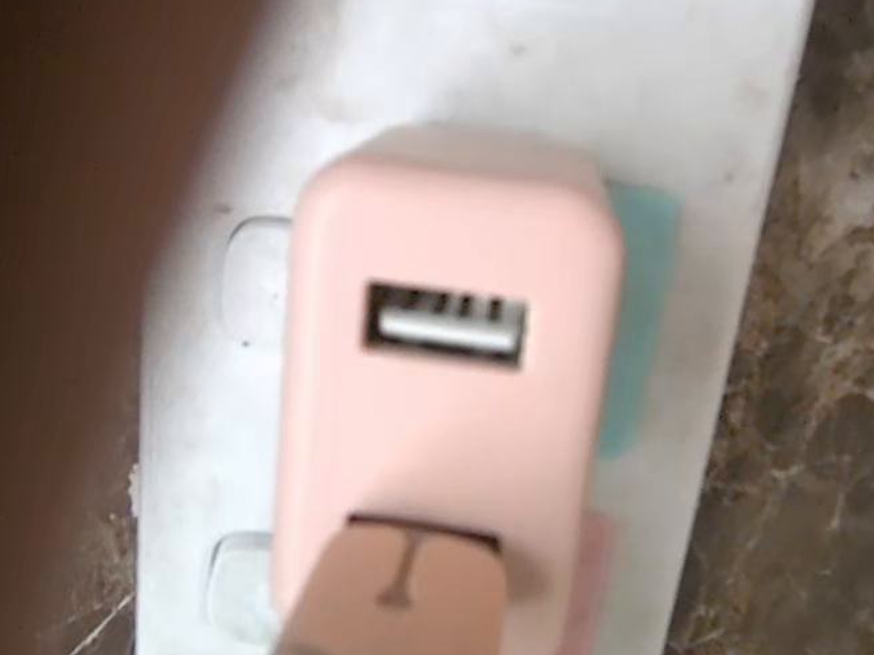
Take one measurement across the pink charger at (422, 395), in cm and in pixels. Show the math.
Actual span ≈ 2.4 cm
Endpoints: (284, 378), (598, 417)
Span in the image = √((598 − 284)² + (417 − 378)²) = 316 px
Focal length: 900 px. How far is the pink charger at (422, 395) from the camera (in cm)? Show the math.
Distance from the camera = focal length × actual span / span in the image = 900 × 2.4 / 316 = 6.8 cm
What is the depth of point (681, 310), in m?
0.116
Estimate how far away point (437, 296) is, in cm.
7.0
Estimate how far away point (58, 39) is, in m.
0.134
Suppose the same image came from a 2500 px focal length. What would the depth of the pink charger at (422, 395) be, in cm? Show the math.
Distance from the camera = focal length × actual span / span in the image = 2500 × 2.4 / 316 = 19.0 cm
